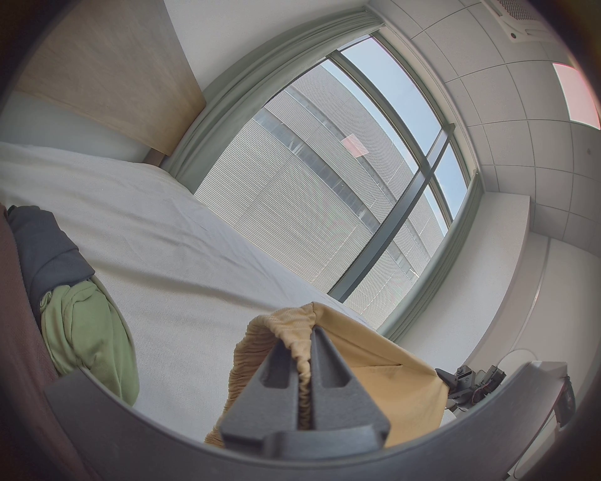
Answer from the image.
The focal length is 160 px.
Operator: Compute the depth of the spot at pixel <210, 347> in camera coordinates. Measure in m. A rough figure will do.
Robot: It's 0.20 metres away.
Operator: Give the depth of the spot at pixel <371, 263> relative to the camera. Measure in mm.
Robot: About 1310 millimetres.
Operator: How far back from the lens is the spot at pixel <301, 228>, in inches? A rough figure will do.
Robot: Somewhere near 48 inches.
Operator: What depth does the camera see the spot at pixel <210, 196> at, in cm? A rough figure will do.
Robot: Close to 96 centimetres.
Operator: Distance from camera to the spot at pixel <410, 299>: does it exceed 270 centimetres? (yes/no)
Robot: No.
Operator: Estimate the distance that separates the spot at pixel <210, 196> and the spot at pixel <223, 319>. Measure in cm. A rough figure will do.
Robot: 93 centimetres
